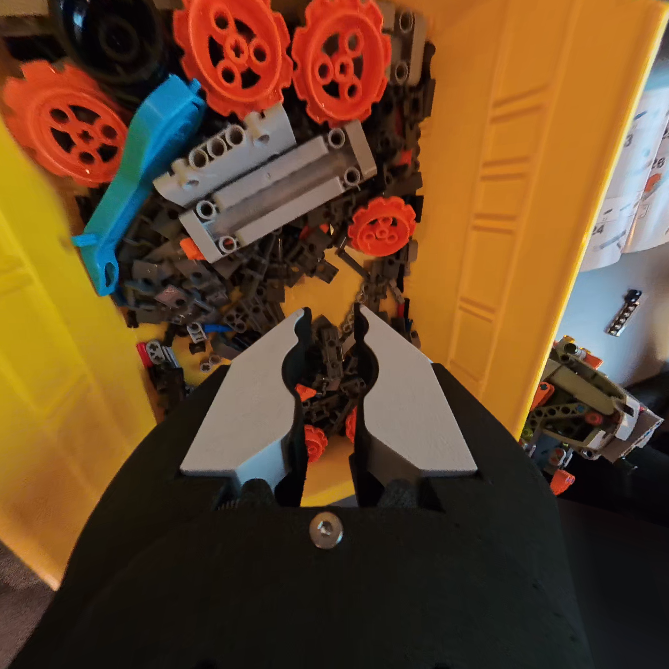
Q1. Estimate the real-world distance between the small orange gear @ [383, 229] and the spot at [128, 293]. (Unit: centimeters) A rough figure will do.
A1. about 14 cm

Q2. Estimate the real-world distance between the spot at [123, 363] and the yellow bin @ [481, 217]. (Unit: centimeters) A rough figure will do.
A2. about 20 cm

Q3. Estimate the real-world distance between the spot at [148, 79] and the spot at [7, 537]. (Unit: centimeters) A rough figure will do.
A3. about 14 cm

